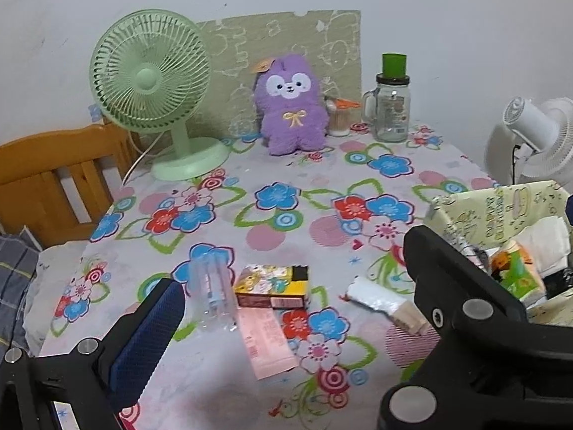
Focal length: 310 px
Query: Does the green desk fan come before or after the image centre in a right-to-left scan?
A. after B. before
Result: A. after
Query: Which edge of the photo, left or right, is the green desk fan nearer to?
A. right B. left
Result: B. left
